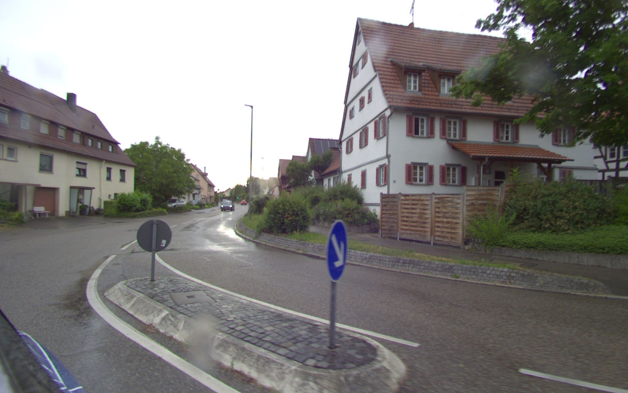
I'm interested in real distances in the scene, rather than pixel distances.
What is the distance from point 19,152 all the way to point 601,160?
1517 inches

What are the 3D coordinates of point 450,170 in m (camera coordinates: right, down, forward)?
(7.22, -1.32, 17.59)

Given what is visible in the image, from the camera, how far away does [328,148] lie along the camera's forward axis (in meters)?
38.6

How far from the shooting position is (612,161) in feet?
69.7

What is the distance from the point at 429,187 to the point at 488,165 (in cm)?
280

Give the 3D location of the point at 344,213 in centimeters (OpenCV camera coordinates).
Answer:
(158, 84, 1698)

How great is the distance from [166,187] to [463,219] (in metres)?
40.3

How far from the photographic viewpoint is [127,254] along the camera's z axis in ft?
36.0

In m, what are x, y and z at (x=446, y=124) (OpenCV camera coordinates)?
(6.82, -3.59, 17.05)

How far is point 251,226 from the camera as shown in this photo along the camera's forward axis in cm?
1957

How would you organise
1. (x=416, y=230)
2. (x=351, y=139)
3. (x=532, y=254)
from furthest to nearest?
(x=351, y=139) → (x=416, y=230) → (x=532, y=254)

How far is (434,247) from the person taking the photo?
12.2 metres

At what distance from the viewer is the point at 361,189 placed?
20677 millimetres

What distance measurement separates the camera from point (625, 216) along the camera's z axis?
9.48 meters

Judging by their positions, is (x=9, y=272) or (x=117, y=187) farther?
(x=117, y=187)

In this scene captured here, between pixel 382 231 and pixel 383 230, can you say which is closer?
pixel 383 230

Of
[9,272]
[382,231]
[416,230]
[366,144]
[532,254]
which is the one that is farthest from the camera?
[366,144]

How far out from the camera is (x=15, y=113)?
2222 centimetres

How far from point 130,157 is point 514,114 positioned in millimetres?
42326

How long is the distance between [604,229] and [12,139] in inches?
1191

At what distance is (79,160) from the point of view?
2783 cm

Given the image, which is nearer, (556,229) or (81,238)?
(556,229)

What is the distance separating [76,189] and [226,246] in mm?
21394
